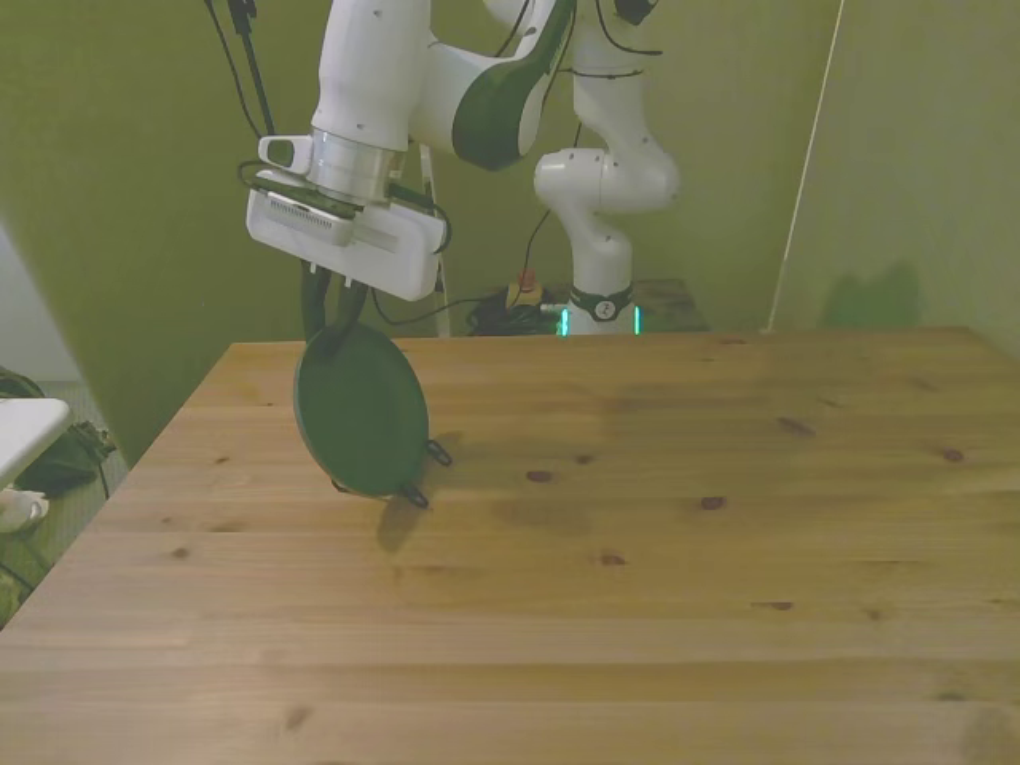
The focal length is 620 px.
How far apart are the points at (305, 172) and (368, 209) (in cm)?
6.2
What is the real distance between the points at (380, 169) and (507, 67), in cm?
14.9
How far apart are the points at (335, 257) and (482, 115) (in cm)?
18.9
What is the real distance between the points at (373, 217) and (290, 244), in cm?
9.8
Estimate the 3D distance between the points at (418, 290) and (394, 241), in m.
0.05
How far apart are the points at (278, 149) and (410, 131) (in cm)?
12.6
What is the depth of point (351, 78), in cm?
50.5
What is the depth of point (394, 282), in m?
0.58
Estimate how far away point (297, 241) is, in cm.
59.9
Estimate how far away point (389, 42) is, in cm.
49.8
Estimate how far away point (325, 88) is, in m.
0.52
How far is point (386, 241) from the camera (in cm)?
57.0
